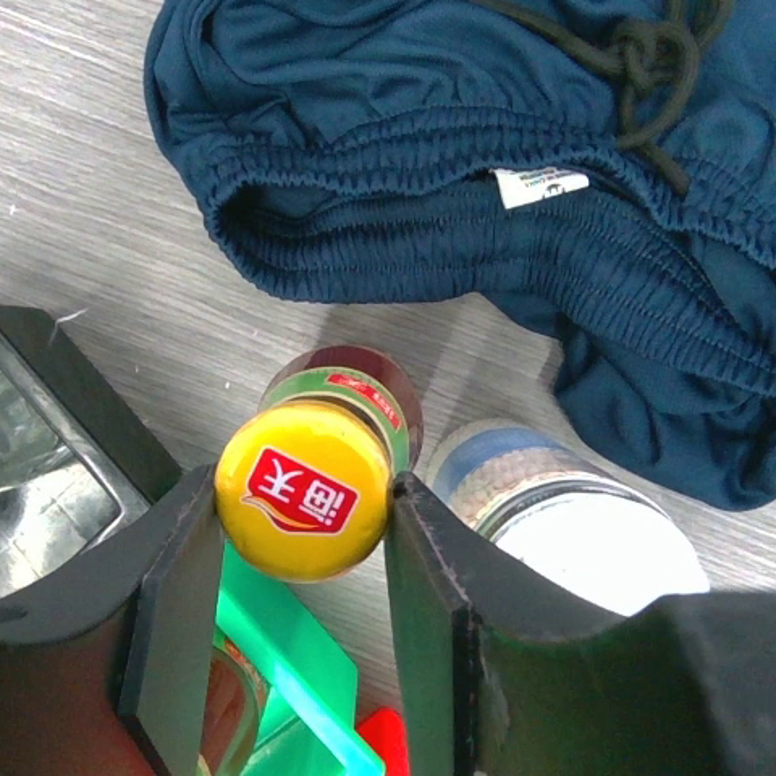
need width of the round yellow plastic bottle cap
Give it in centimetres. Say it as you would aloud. Three centimetres.
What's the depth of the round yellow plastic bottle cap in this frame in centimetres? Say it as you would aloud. Thirteen centimetres.
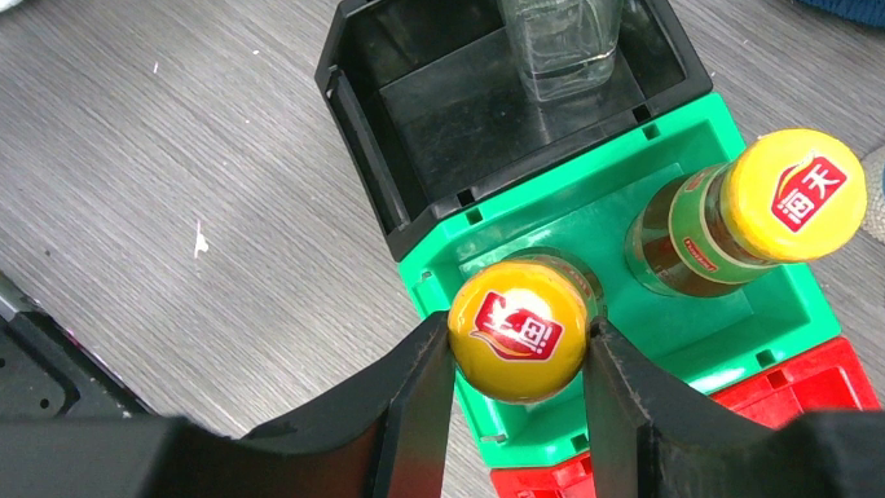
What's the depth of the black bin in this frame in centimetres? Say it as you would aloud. Thirty-four centimetres.
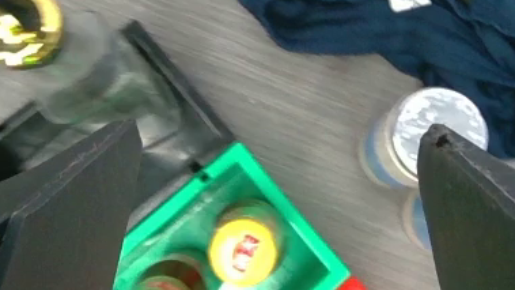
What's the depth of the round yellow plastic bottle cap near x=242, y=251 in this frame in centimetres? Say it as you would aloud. Thirty centimetres.
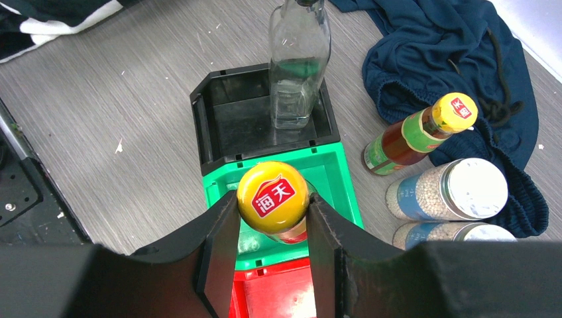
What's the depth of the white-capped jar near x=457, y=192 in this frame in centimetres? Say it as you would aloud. Twenty-six centimetres.
